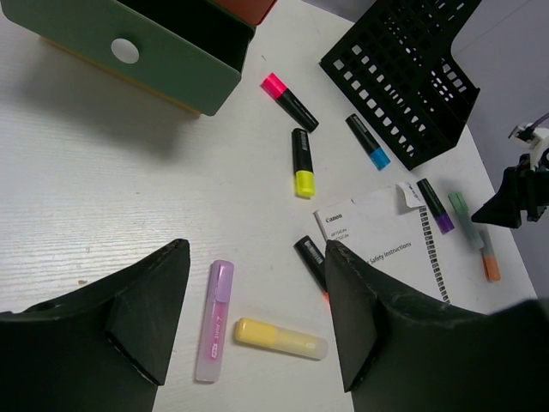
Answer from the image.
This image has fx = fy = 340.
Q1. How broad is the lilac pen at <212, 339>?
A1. Around 2.2 cm

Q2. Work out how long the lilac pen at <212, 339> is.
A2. Around 11.5 cm

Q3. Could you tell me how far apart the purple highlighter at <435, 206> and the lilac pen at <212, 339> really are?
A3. Around 47.6 cm

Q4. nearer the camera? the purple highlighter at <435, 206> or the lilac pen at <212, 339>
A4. The lilac pen

